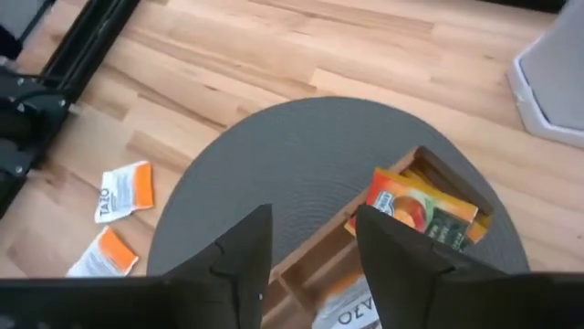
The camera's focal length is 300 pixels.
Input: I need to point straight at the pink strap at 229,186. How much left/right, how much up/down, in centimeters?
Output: not visible
Input: To line the hand up with the white sachet at 342,306, how far left or right, and how far up or down, in centimeters?
Output: right: 2.7 centimeters, down: 11.3 centimeters
Input: is the gripper right of the orange sachet at 420,210
(Y/N)
Output: N
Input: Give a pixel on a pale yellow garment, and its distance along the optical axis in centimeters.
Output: no pale yellow garment in this image
